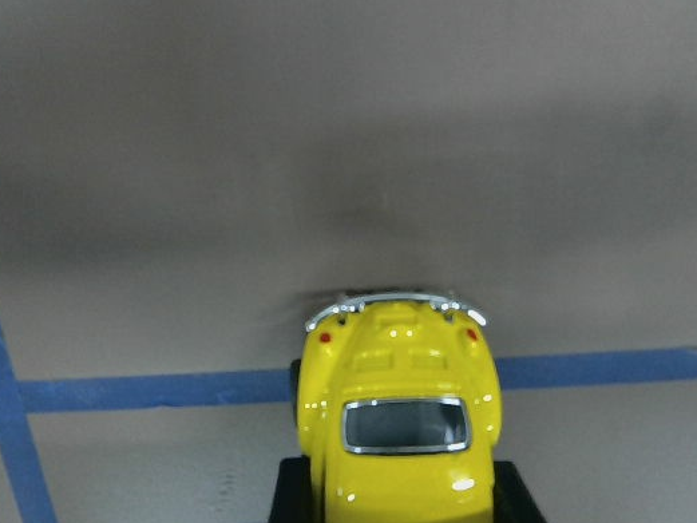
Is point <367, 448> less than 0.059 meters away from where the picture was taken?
no
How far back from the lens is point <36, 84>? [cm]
14.0 centimeters
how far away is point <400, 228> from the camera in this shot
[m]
0.153 meters
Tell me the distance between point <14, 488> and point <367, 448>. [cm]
11.5 centimeters
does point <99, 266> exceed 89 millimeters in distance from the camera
yes
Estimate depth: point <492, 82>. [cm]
14.1 centimeters
